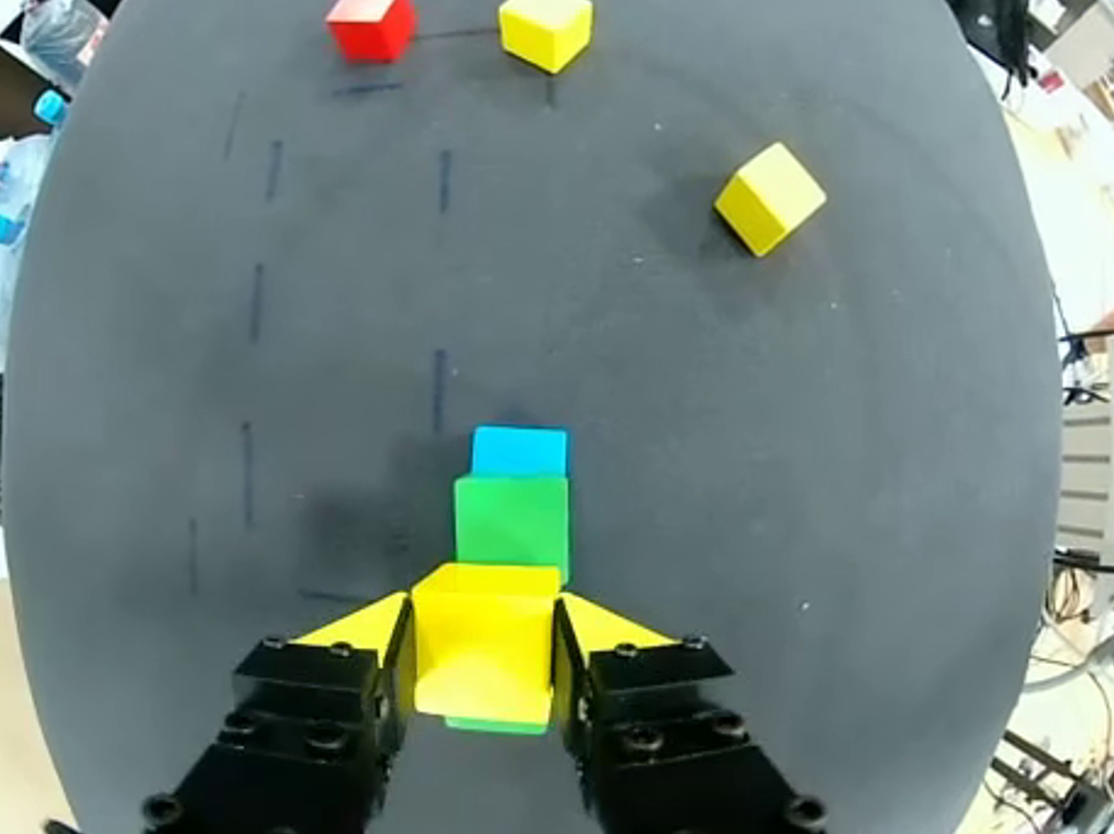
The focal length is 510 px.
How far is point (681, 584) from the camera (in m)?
0.182
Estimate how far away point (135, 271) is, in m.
0.217
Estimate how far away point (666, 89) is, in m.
0.196
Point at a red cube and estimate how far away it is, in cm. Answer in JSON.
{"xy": [374, 15], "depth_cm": 18.0}
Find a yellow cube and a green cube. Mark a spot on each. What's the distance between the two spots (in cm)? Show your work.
Yellow cube: at (547, 23), depth ≈ 17.1 cm
Green cube: at (510, 518), depth ≈ 13.2 cm
Offset in the image plane ≈ 19.1 cm
Depth offset = 17.1 − 13.2 = 3.9 cm
Total distance = √(offset in the image plane² + depth offset²) = √(19.1² + 3.9²) = 19.5 cm
